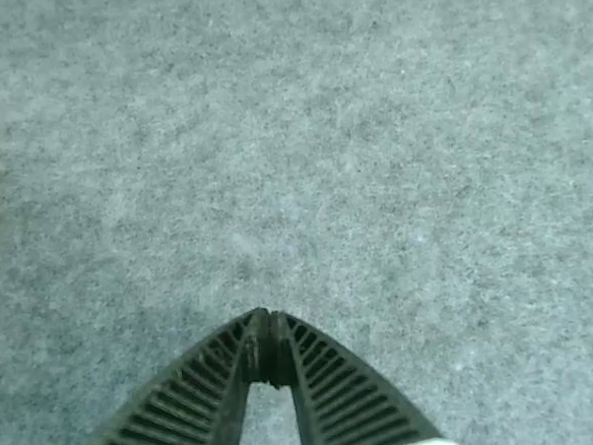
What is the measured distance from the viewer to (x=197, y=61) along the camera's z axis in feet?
0.73

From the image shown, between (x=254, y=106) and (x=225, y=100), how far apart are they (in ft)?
0.04

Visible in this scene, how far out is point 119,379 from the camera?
0.17 meters

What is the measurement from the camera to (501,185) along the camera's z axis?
0.621 ft

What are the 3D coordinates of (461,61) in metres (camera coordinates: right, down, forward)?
(0.077, -0.075, 0.215)

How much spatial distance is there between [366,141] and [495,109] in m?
0.06

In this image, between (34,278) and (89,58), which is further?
(89,58)

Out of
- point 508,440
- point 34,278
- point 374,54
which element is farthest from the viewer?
point 374,54

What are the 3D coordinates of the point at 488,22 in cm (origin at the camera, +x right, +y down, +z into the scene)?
(9.3, -9.7, 22.3)

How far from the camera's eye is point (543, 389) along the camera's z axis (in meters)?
0.16

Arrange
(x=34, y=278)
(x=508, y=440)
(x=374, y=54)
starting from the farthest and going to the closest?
(x=374, y=54) → (x=34, y=278) → (x=508, y=440)

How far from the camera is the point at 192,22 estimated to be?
0.23m

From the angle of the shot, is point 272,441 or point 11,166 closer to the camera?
point 272,441

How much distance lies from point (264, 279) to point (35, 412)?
9.3cm

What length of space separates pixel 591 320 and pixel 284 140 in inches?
5.44

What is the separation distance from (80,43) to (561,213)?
23.6cm

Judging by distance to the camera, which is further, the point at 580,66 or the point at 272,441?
the point at 580,66

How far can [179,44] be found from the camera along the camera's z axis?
0.747 feet

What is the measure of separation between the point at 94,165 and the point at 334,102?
109 mm

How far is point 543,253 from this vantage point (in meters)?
0.18

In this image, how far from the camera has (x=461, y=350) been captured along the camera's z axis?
16.4 cm

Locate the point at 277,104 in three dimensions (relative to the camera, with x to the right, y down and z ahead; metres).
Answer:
(-0.009, -0.054, 0.210)

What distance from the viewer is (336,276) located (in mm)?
178
